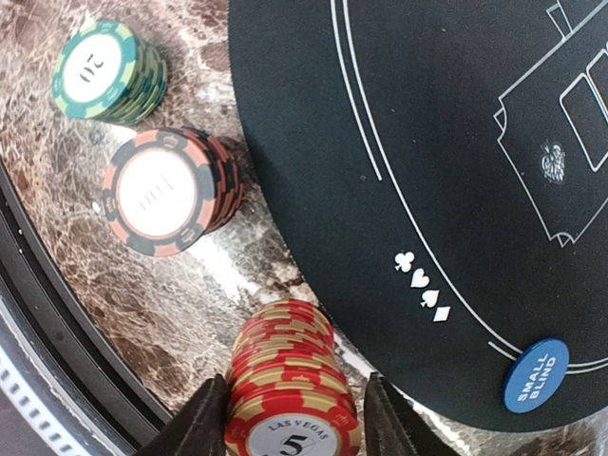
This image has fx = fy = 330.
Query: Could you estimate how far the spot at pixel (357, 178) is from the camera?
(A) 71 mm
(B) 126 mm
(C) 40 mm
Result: (B) 126 mm
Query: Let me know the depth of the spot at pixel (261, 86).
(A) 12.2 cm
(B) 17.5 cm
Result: (A) 12.2 cm
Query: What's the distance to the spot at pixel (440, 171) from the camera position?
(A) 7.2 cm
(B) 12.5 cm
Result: (B) 12.5 cm
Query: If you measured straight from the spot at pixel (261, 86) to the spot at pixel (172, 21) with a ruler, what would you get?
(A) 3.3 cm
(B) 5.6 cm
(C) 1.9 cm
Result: (B) 5.6 cm
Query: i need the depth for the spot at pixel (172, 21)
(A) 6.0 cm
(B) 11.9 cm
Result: (B) 11.9 cm
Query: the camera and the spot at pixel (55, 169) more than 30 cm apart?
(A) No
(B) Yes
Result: (A) No
